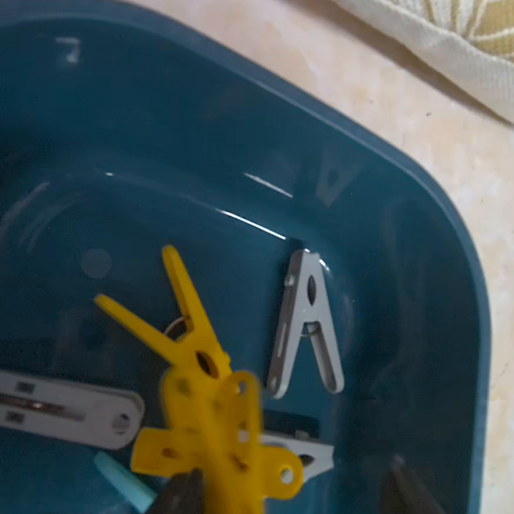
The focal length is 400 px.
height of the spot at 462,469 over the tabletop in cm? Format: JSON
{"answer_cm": 6.3}
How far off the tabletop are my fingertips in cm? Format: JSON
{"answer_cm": 6.3}
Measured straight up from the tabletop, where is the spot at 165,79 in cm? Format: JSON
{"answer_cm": 5.4}
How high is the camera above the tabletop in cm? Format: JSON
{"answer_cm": 15.4}
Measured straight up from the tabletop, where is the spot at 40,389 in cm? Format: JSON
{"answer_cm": 2.2}
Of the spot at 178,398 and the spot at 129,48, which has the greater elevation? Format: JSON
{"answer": "spot at 129,48"}
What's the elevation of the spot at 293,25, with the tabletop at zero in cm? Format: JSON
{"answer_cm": 0.0}
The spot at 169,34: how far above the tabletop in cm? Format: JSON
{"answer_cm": 6.6}
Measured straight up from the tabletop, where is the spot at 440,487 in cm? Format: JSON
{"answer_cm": 5.6}
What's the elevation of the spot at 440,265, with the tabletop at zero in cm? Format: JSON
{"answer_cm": 5.5}
